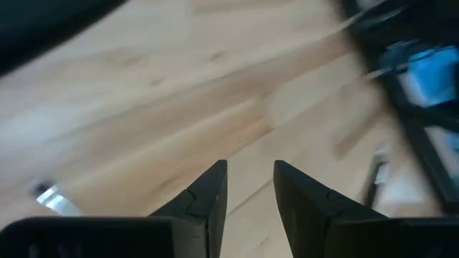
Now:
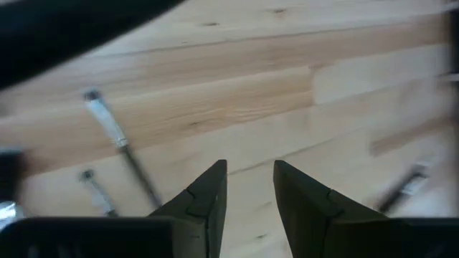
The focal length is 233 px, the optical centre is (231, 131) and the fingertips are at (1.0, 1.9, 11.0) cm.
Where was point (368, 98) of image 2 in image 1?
[317, 109]
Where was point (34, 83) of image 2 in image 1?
out of view
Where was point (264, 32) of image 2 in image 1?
[208, 77]
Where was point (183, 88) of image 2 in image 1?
[145, 149]
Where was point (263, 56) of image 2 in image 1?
[214, 98]
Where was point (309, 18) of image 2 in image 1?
[244, 56]
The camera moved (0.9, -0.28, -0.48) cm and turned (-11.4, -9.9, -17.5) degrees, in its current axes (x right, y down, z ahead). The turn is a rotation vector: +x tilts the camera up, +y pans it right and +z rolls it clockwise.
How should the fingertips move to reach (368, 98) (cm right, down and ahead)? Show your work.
Match in image 1: (317, 109)
Lens distortion: small, but the shift is too small to rely on once the turn is undone
Depth by eye ≈ 29.1 cm
Right of the camera ≈ 17.4 cm
Down from the camera ≈ -4.1 cm
Offset = (right, down, depth) - fingertips = (17.4, -4.1, 29.1) - (1.0, 1.9, 11.0) = (16.4, -6.0, 18.1) cm
Would the fingertips close on that exact spot? no
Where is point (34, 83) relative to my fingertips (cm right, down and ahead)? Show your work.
Match in image 1: out of view, so can't triangulate
Depth by eye ≈ 16.0 cm
Right of the camera ≈ -13.7 cm
Down from the camera ≈ -3.3 cm
Offset = (right, down, depth) - fingertips = (-13.7, -3.3, 16.0) - (1.0, 1.9, 11.0) = (-14.7, -5.2, 5.0) cm
Would the fingertips close on that exact spot? no
